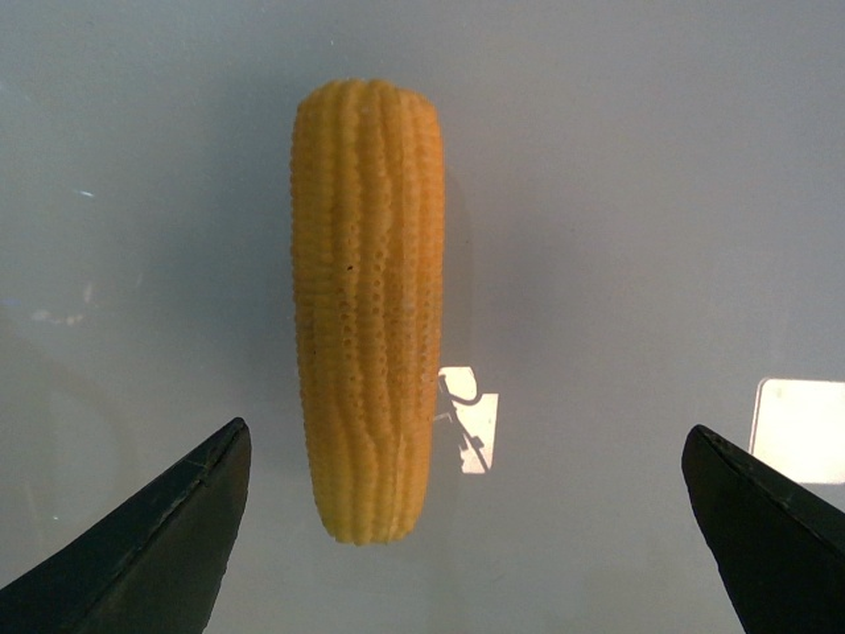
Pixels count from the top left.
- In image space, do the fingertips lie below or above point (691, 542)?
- Above.
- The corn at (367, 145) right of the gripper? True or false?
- false
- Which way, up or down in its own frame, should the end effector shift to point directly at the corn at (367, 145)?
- Up.
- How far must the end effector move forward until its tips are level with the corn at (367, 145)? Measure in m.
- 0.087 metres.
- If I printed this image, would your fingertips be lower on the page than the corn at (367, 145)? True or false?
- True.
